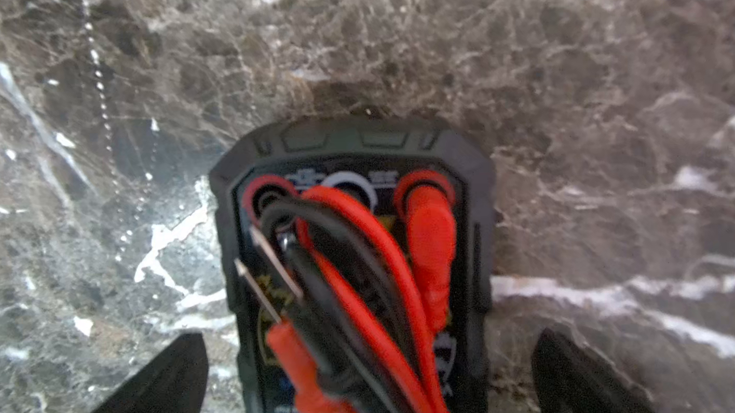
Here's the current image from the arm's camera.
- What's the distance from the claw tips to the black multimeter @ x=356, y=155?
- 5.5 centimetres
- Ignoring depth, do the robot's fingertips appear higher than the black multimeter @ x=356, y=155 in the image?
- no
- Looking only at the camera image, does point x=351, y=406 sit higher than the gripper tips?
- no
